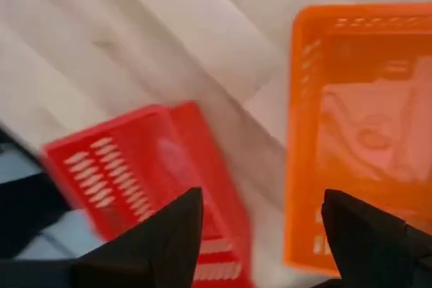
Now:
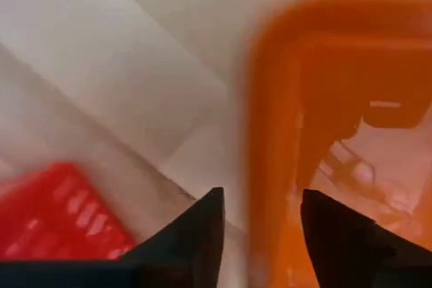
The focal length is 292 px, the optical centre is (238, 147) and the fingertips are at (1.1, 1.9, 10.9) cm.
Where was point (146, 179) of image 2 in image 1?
[236, 114]
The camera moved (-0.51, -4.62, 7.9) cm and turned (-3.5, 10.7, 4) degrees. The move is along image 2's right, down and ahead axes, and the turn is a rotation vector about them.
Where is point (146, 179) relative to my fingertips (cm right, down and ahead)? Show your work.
In image 1: (236, 114)
Lens distortion: small
Without the rotation = (236, 114) rotated by (3.5, -10.7, -4) degrees = (177, 97)
Shift in y = 97 - 179 = -82 px
Pixels from centre = 97 - 147 = -50 px
Depth = (focal length * move down - pixels from centre * move ahead) / shift = (292 * (-4.62) - (-50) * 7.9) / (-82) = (-1349.04 - (-395)) / (-82) = -954.04 / (-82) = 11.6 cm
Right of the camera = (x - centre x) * depth / focal length = (146 - 238) * 11.6 / 292 = -3.7 cm
Down from the camera = (y - centre y) * depth / focal length = (179 - 147) * 11.6 / 292 = 1.3 cm
From the fingertips = (right, down, depth) - fingertips = (-3.7, 1.3, 11.6) - (1.1, 1.9, 10.9) = (-4.8, -0.6, 0.7) cm
Between the fingers? maybe
